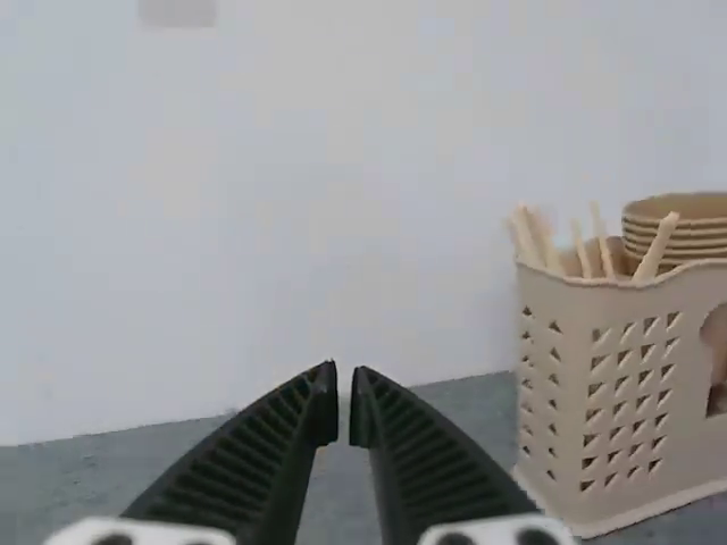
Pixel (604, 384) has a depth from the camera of 24.9 cm.
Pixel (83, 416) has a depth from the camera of 42.4 cm.
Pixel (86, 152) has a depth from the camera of 36.8 cm.
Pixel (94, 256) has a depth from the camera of 39.1 cm.
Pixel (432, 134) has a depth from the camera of 41.0 cm.
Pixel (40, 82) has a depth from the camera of 34.8 cm.
